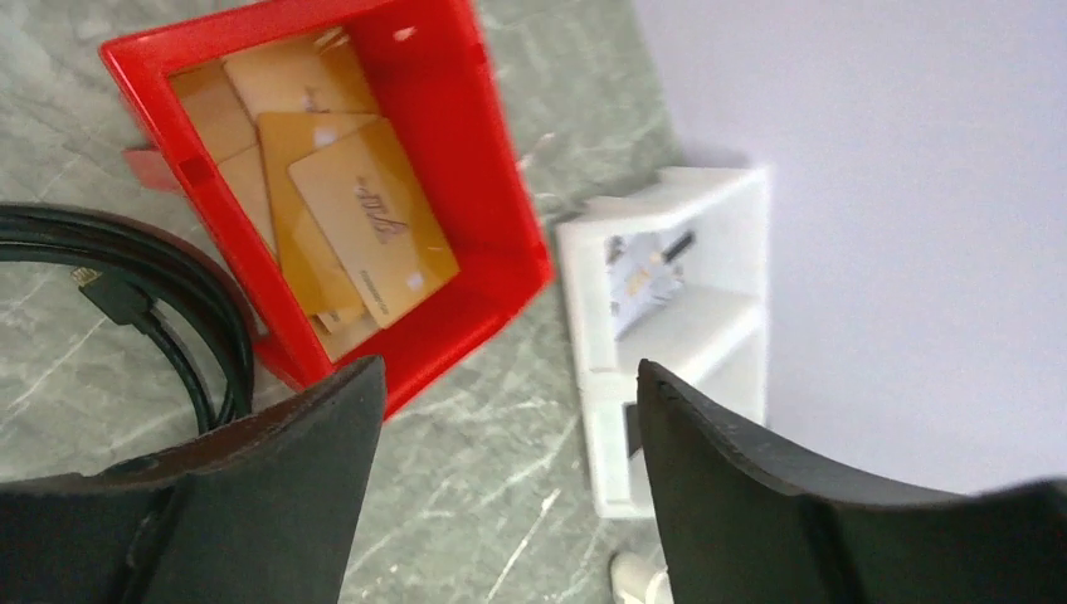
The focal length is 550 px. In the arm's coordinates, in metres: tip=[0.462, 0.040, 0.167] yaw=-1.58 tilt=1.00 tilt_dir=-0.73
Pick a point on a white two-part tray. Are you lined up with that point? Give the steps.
White two-part tray: at (592, 379)
Spot straight below the gripper: (305, 301)
Offset right in the picture: about 0.189 m
Offset up in the picture: about -0.077 m
Picture right, in the arm's axes = (cos(yaw), sin(yaw)) = (cos(-1.58), sin(-1.58)) = (-0.009, -1.000)
Picture up, in the arm's axes = (-sin(yaw), cos(yaw)) = (1.000, -0.009)
Move = offset right * picture right + offset up * picture up = 0.189 * (-0.009, -1.000) + (-0.077) * (1.000, -0.009) = (-0.079, -0.188) m
New position = tip + move = (0.462, 0.040) + (-0.079, -0.188) = (0.383, -0.148) m
Length of the move = sqrt((-0.079)^2 + (-0.188)^2) = 0.204 m
Lined up (within 0.02 m)? 0.204 >= 0.02, so no
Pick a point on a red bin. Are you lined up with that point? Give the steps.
Red bin: at (478, 189)
Spot straight below the gripper: (305, 301)
Offset right in the picture: about 0.066 m
Offset up in the picture: about 0.050 m
Picture right, in the arm's axes = (cos(yaw), sin(yaw)) = (cos(-1.58), sin(-1.58)) = (-0.009, -1.000)
Picture up, in the arm's axes = (-sin(yaw), cos(yaw)) = (1.000, -0.009)
Move = offset right * picture right + offset up * picture up = 0.066 * (-0.009, -1.000) + 0.050 * (1.000, -0.009) = (0.049, -0.066) m
New position = tip + move = (0.462, 0.040) + (0.049, -0.066) = (0.511, -0.026) m
Length of the move = sqrt(0.049^2 + (-0.066)^2) = 0.082 m
Lined up (within 0.02 m)? 0.082 >= 0.02, so no
